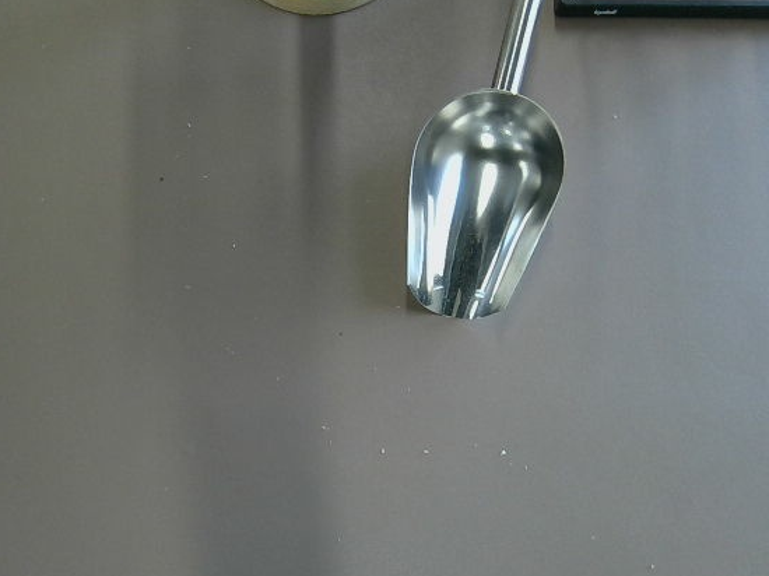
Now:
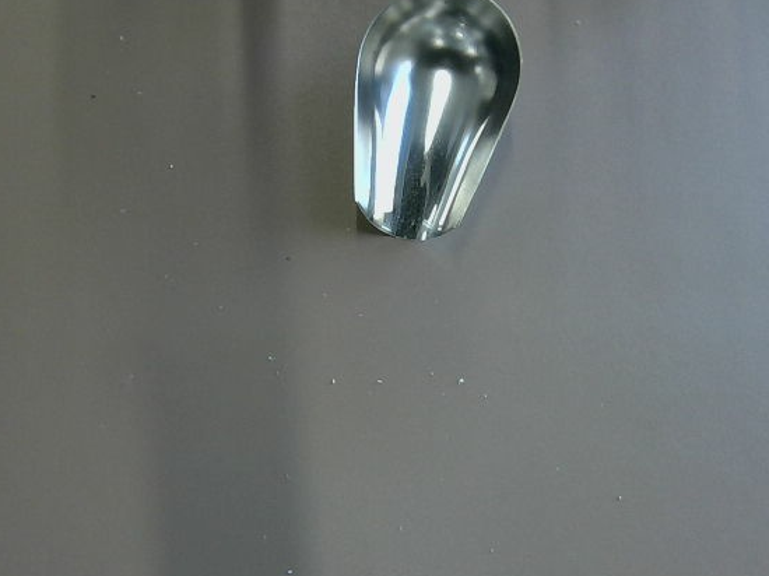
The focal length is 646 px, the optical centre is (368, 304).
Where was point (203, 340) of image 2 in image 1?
[261, 409]
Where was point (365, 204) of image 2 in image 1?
[417, 285]
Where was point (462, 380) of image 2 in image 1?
[504, 452]
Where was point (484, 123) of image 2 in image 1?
[528, 214]
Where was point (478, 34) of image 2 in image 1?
[525, 133]
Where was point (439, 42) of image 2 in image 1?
[487, 137]
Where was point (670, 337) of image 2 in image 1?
[700, 415]
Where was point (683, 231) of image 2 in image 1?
[712, 314]
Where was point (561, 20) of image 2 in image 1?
[599, 114]
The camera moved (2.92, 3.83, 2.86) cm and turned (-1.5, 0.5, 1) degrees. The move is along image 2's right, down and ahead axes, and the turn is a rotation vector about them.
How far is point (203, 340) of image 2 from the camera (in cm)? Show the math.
Match in image 1: (261, 409)
Lens distortion: small
With the camera's turn undone = (261, 409) rotated by (1.5, -0.5, -1) degrees = (257, 394)
Shift in x = 257 − 203 = 54 px
Pixels from centre = 257 − 368 = -111 px
Depth = (focal length × move right − pixels from centre × move ahead) / shift = (646 × 2.92 − (-111) × 2.86) / 54 = (1886.32 − (-317.46)) / 54 = 2203.78 / 54 = 40.8 cm
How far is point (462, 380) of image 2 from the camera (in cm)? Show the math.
Match in image 1: (504, 452)
Lens distortion: small
With the camera's turn undone = (504, 452) rotated by (1.5, -0.5, -1) degrees = (500, 432)
Shift in y = 432 − 380 = 52 px
Pixels from centre = 432 − 304 = 128 px
Depth = (focal length × move down − pixels from centre × move ahead) / shift = (646 × 3.83 − 128 × 2.86) / 52 = (2474.18 − 366.08) / 52 = 2108.1 / 52 = 40.5 cm
